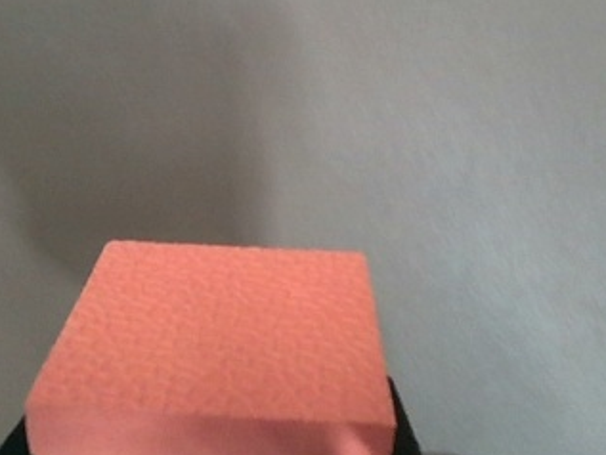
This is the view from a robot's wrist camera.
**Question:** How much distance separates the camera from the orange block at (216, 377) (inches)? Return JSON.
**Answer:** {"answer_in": 5.1}

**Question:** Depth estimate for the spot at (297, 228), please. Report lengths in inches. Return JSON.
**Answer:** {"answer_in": 9.4}

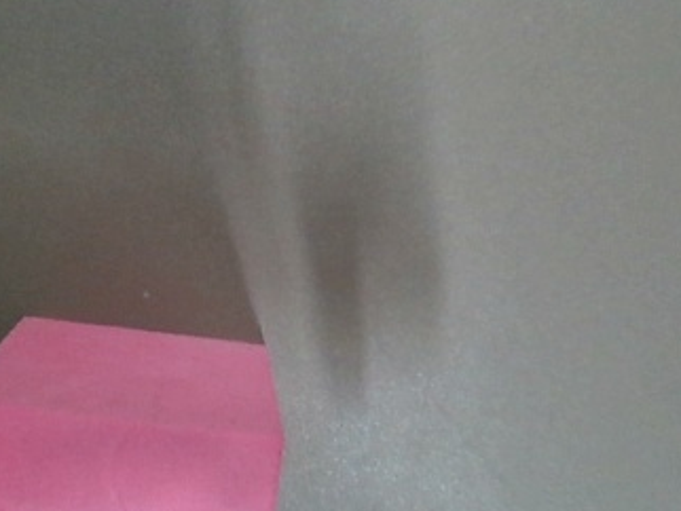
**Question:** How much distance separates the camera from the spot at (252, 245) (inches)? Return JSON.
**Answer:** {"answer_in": 7.7}

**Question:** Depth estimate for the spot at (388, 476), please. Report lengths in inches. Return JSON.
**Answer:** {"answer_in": 8.2}

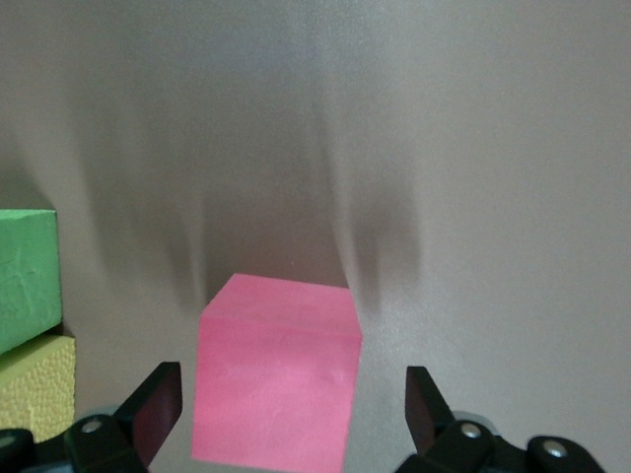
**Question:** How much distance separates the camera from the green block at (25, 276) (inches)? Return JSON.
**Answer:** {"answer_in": 6.8}

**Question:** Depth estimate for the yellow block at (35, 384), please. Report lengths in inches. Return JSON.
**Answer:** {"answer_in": 6.9}

